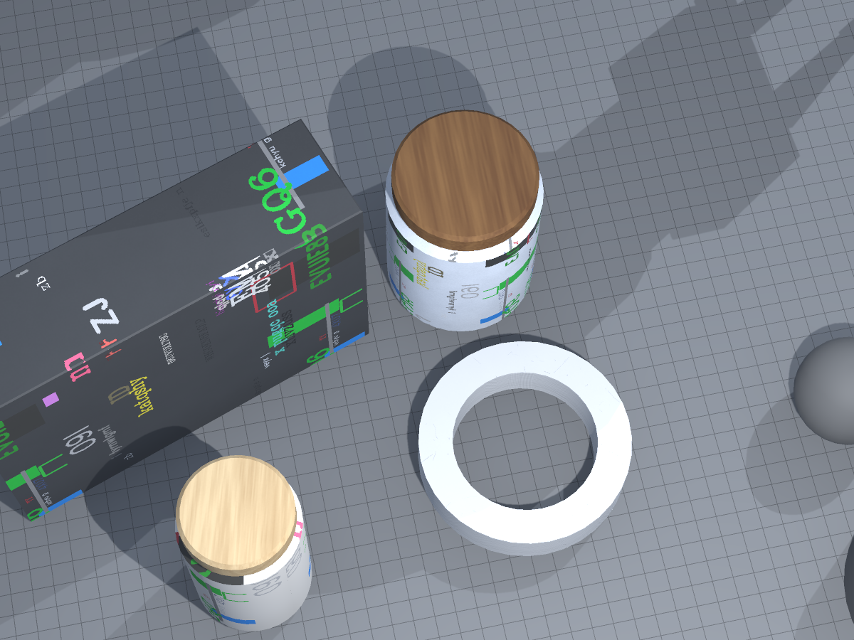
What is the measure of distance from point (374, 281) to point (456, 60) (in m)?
0.148

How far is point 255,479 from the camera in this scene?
2.862 ft

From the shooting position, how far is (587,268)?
1045 millimetres

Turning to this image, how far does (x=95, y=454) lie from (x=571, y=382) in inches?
9.88

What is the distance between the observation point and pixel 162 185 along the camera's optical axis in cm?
106.2

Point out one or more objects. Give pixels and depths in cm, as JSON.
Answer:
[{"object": "jar", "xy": [244, 542], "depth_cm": 86.1}]

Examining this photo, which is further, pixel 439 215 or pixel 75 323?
pixel 439 215

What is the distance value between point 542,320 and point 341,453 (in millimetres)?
134

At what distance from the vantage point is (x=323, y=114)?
1081 millimetres

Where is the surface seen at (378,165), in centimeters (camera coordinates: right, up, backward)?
(-2.7, 8.8, -106.8)

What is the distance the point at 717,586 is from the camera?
3.200ft

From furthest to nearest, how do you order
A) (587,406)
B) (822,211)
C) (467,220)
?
1. (822,211)
2. (587,406)
3. (467,220)

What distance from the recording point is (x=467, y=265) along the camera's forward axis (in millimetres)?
943

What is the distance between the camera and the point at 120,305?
2.844 feet

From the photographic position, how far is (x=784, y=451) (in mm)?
1004

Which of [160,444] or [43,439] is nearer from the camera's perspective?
[43,439]

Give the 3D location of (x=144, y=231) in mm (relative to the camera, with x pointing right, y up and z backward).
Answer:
(-133, 42, -881)

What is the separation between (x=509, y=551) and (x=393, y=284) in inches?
6.28
